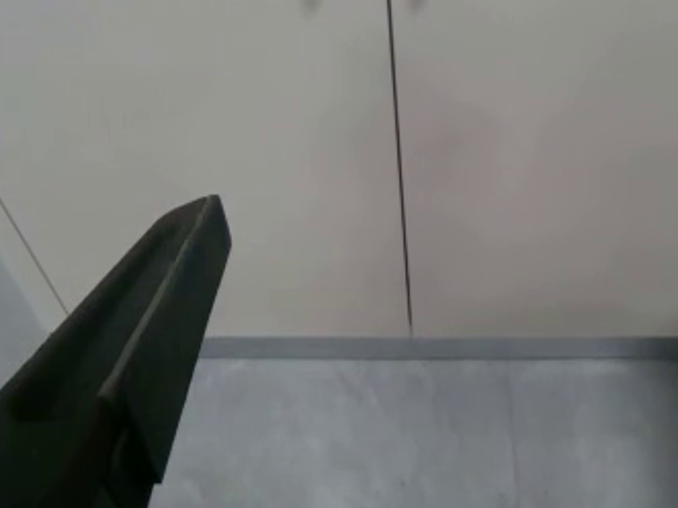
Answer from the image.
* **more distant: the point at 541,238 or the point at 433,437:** the point at 433,437
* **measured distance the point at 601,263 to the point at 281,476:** 0.464 meters
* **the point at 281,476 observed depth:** 0.844 meters
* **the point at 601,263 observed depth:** 0.696 meters
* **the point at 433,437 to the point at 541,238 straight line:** 0.320 meters
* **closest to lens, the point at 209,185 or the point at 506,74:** the point at 506,74
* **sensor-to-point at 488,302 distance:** 0.765 meters
